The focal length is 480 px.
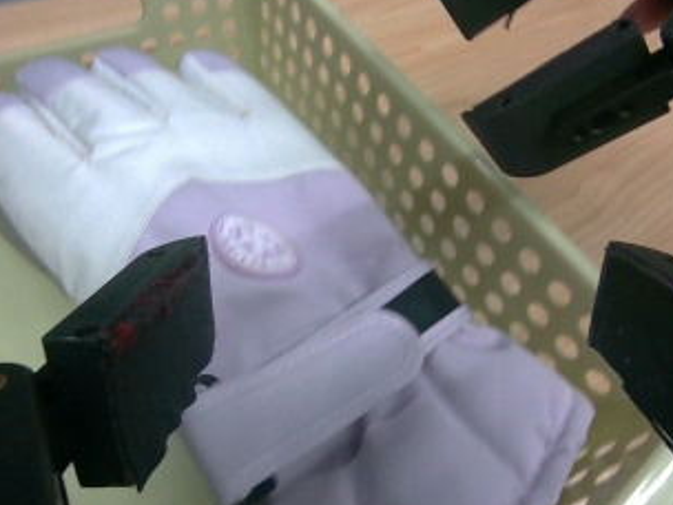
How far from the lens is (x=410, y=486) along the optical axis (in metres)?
0.129

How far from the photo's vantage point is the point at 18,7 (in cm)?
32.5

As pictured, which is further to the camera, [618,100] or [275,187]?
[275,187]

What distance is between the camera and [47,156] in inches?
6.65

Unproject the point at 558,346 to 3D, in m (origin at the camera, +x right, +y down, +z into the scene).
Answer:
(0.080, 0.034, 0.168)

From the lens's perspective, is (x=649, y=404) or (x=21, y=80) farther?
(x=21, y=80)

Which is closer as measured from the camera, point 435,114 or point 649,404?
point 649,404

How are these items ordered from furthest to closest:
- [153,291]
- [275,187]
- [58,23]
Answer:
[58,23] → [275,187] → [153,291]

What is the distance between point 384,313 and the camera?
14.3 cm

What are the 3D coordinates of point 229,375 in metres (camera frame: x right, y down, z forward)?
(-0.029, 0.033, 0.131)

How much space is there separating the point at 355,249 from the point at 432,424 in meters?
0.063

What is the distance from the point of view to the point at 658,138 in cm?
32.1

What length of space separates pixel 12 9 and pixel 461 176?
32.4 cm

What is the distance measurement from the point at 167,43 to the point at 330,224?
6.43 inches

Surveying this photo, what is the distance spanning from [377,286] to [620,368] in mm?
83

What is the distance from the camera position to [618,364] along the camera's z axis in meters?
0.089

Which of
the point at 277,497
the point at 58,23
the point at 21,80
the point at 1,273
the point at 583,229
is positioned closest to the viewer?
the point at 277,497

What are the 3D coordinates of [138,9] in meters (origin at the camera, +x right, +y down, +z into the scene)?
(-0.137, -0.169, 0.338)

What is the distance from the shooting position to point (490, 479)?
0.126m

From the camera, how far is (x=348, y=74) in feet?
0.709

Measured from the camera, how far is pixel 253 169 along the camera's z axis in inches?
6.95

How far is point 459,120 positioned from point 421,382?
21.5 cm

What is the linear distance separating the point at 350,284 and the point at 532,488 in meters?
0.078
